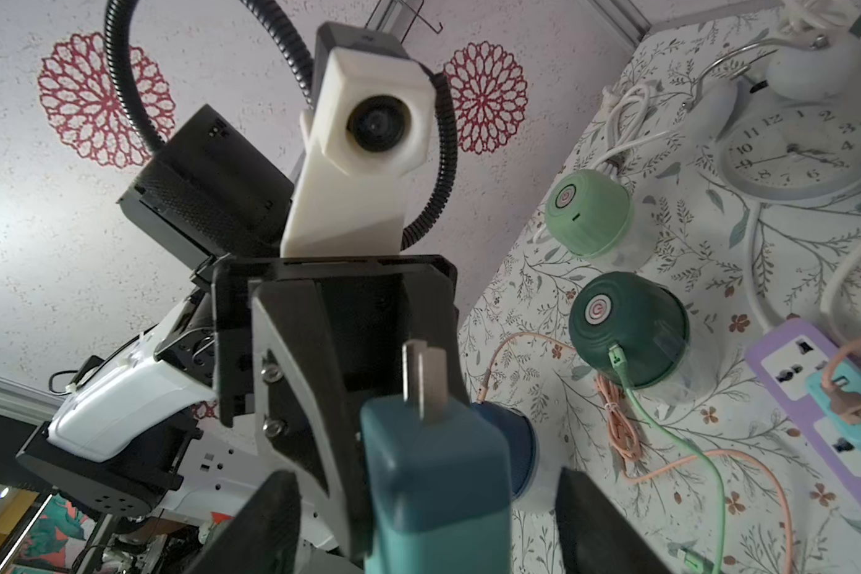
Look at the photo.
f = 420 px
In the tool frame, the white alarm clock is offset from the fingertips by 11.1 inches to the right, 1.0 inches up and 10.4 inches forward.
